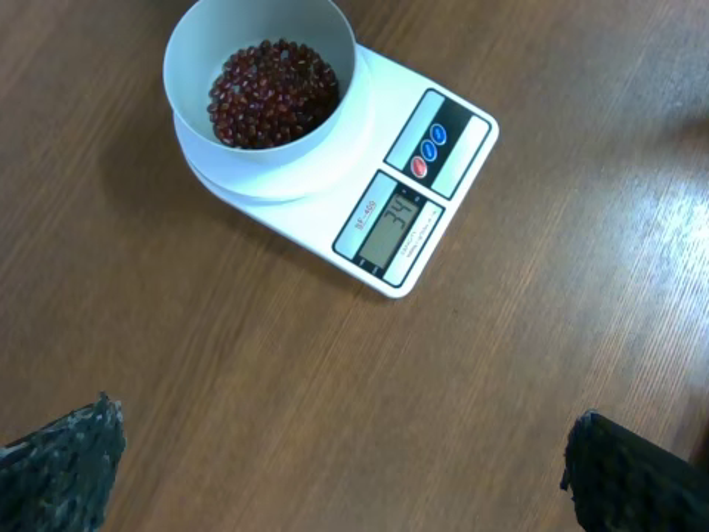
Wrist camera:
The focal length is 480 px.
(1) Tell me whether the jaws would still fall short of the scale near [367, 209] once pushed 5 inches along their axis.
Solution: Yep
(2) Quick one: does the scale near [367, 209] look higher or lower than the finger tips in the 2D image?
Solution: Higher
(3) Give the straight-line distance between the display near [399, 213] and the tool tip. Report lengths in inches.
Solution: 10.1
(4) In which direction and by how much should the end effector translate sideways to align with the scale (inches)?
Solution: 0.4 to the right
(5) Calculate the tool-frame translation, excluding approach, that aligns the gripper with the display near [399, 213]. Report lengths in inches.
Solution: 1.3 to the right, then 1.7 down
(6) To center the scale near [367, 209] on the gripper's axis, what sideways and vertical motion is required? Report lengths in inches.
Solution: 0.4 to the right, then 1.6 down
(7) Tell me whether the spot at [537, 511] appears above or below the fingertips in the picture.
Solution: Below
